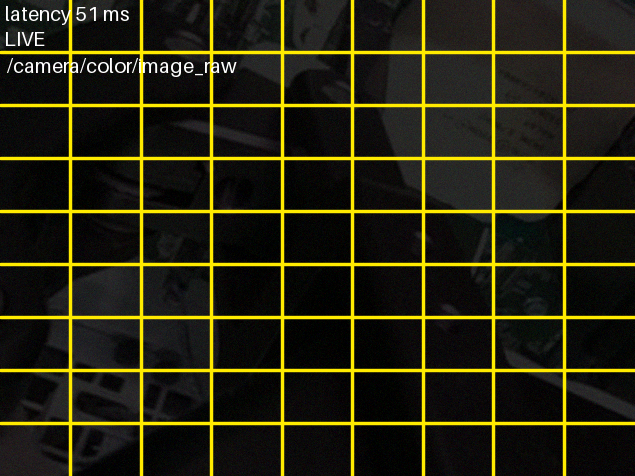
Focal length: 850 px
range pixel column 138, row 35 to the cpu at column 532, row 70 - 6 cm
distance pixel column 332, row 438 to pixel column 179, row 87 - 5 cm
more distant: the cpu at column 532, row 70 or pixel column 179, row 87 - The cpu at column 532, row 70
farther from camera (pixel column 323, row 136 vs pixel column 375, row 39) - Pixel column 375, row 39
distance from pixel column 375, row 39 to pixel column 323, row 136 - 4 cm
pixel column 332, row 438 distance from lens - 7 cm
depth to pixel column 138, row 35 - 11 cm
